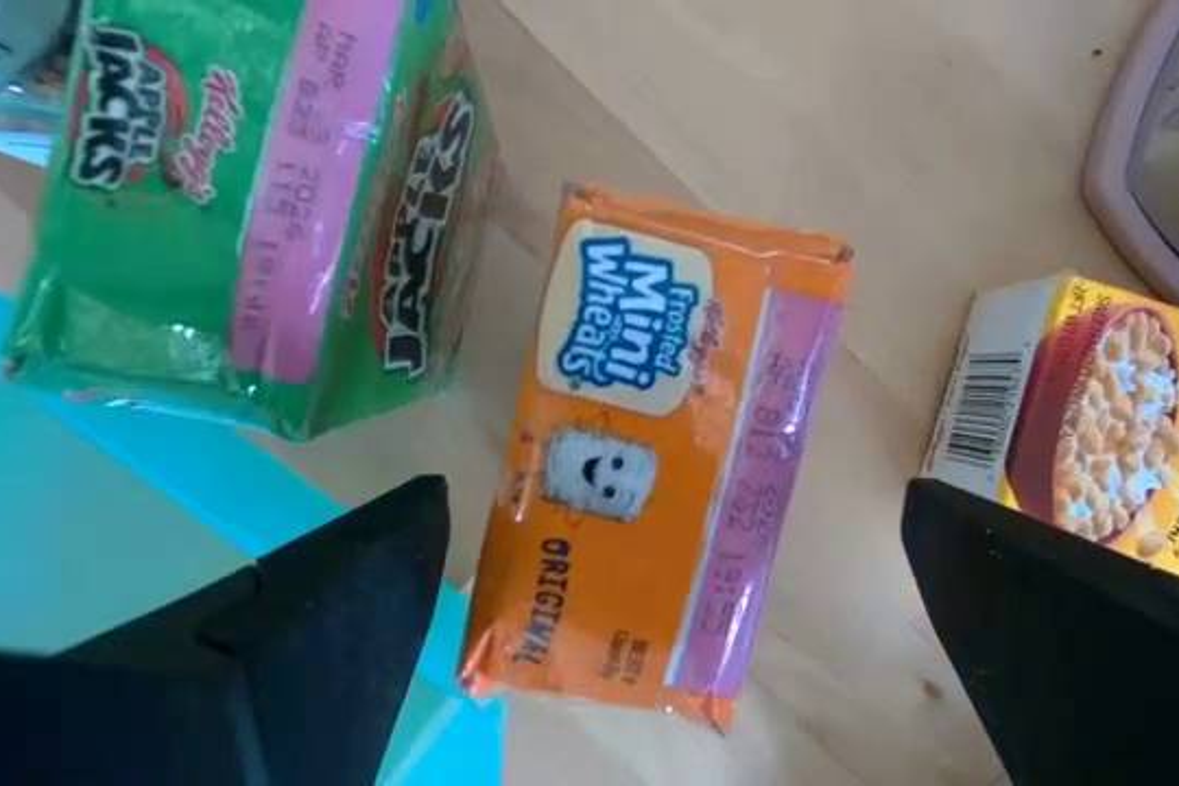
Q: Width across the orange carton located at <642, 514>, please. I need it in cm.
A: The orange carton located at <642, 514> measures 3.7 cm across.
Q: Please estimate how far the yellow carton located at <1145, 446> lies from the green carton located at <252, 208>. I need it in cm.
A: The yellow carton located at <1145, 446> and the green carton located at <252, 208> are 20.4 cm apart.
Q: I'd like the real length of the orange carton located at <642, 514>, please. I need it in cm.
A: The object referred to as the orange carton located at <642, 514> is roughly 6.5 cm long.
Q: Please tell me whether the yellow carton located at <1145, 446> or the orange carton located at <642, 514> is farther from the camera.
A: From the camera's viewpoint, the farther of the yellow carton located at <1145, 446> and the orange carton located at <642, 514> is the yellow carton.
